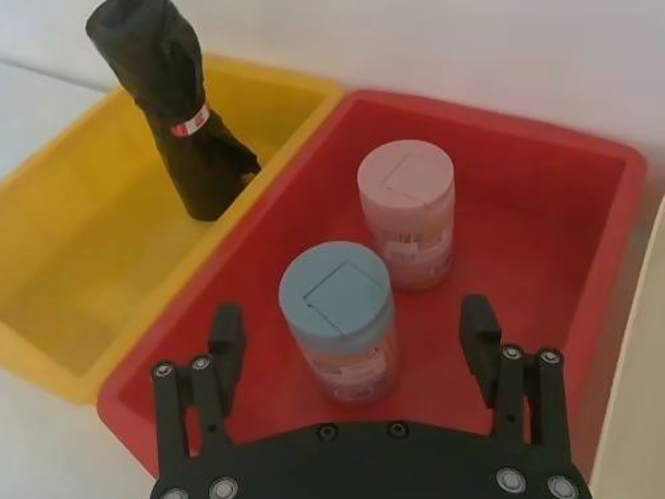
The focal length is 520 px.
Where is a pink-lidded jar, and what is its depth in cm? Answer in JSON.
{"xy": [406, 212], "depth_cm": 25.5}
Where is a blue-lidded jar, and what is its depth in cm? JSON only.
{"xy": [337, 312], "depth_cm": 21.7}
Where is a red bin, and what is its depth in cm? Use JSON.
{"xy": [528, 279], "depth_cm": 30.2}
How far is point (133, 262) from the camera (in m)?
0.366
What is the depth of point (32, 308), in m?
0.353
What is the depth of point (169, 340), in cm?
24.2
